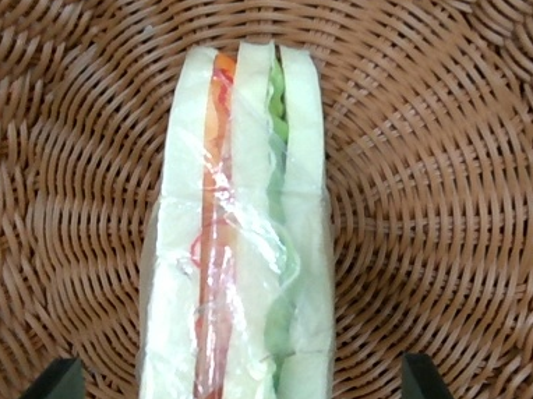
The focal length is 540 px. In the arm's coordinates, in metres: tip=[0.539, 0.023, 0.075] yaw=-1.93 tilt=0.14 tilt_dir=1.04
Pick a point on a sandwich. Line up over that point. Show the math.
Sandwich: pixel (246, 285)
Spot straight below the gripper: (238, 339)
Offset right in the picture ≈ 0.006 m
Offset up in the picture ≈ 0.023 m
Picture right, in the arm's axes = (cos(yaw), sin(yaw)) = (cos(-1.93), sin(-1.93)) = (-0.352, -0.936)
Picture up, in the arm's axes = (-sin(yaw), cos(yaw)) = (0.936, -0.352)
Move = offset right × picture right + offset up × picture up = 0.006 × (-0.352, -0.936) + 0.023 × (0.936, -0.352) = (0.019, -0.014) m
Goal = tip + move = (0.539, 0.023) + (0.019, -0.014) = (0.558, 0.009) m
Distance to move = √(0.019² + (-0.014)²) = 0.024 m
Lined up before moving (within 0.02 m)? 0.024 ≥ 0.02, so no
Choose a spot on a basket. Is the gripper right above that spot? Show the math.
Basket: pixel (497, 101)
Spot straight below the gripper: (238, 339)
Offset right in the picture ≈ 0.088 m
Offset up in the picture ≈ 0.069 m
Picture right, in the arm's axes = (cos(yaw), sin(yaw)) = (cos(-1.93), sin(-1.93)) = (-0.352, -0.936)
Picture up, in the arm's axes = (-sin(yaw), cos(yaw)) = (0.936, -0.352)
Move = offset right × picture right + offset up × picture up = 0.088 × (-0.352, -0.936) + 0.069 × (0.936, -0.352) = (0.034, -0.107) m
Goal = tip + move = (0.539, 0.023) + (0.034, -0.107) = (0.573, -0.084) m
Distance to move = √(0.034² + (-0.107)²) = 0.112 m
Lined up (within 0.02 m)? 0.112 ≥ 0.02, so no
